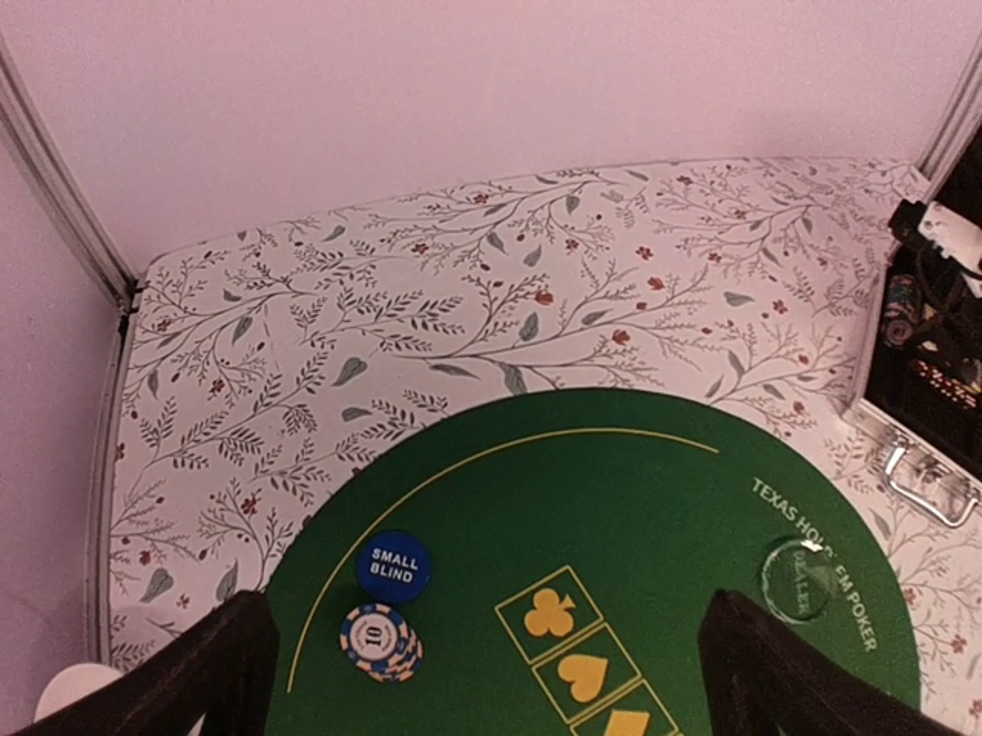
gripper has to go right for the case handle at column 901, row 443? yes
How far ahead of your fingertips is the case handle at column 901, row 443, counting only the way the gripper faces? About 8.3 inches along the axis.
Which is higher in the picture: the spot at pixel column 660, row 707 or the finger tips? The finger tips are higher in the picture.
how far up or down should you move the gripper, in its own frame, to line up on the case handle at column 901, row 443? Go 4.6 inches down.
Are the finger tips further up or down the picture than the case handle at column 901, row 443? The finger tips are further down in the picture.
